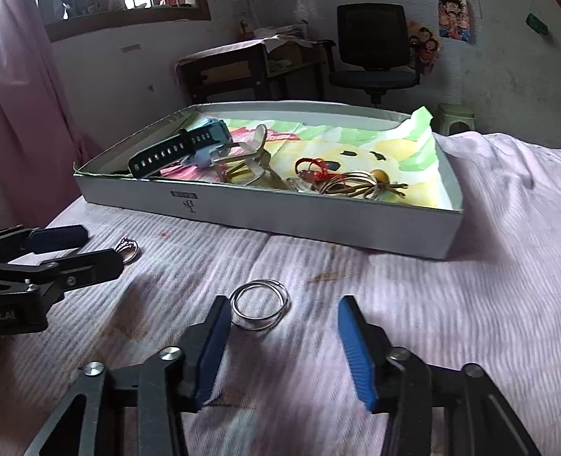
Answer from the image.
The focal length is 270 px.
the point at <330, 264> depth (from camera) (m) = 0.155
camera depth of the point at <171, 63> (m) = 0.901
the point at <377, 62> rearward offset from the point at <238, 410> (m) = 1.313
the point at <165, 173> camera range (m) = 0.267
